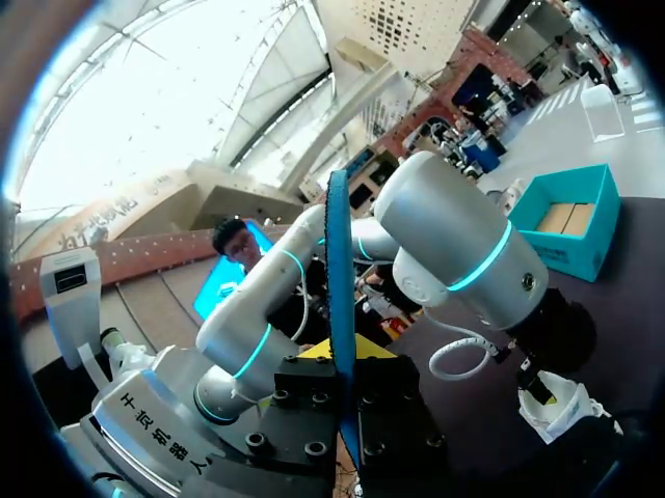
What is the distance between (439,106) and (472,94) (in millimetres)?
1127

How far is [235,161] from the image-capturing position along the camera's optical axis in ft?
19.898

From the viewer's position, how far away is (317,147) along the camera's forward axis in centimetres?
675.5

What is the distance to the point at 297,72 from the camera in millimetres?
4859

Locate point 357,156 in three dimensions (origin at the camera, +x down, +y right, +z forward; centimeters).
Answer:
(-332.0, 32.9, 682.0)

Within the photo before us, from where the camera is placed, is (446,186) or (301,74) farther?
(301,74)

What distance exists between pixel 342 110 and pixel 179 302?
6883mm

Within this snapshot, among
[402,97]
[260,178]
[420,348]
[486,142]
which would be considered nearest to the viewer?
[420,348]

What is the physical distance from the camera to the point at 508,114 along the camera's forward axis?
4.010 meters

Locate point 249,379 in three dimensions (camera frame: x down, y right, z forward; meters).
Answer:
(0.196, -0.155, 0.279)

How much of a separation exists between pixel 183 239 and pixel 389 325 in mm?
3459

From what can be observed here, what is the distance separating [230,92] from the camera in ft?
12.225

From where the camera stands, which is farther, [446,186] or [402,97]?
[402,97]

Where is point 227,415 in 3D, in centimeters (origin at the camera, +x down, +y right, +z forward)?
(34.1, -25.7, 31.7)

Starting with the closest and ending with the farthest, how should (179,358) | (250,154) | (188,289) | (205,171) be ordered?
1. (179,358)
2. (188,289)
3. (205,171)
4. (250,154)

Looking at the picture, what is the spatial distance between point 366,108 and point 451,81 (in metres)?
3.028

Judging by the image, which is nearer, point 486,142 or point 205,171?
point 486,142

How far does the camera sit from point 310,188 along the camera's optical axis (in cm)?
749.3

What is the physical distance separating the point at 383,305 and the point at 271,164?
6.814m

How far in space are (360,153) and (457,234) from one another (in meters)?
7.444

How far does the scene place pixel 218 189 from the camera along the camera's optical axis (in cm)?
479.2

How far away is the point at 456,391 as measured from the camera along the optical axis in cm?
44.0

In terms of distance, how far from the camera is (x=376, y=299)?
2.098 metres
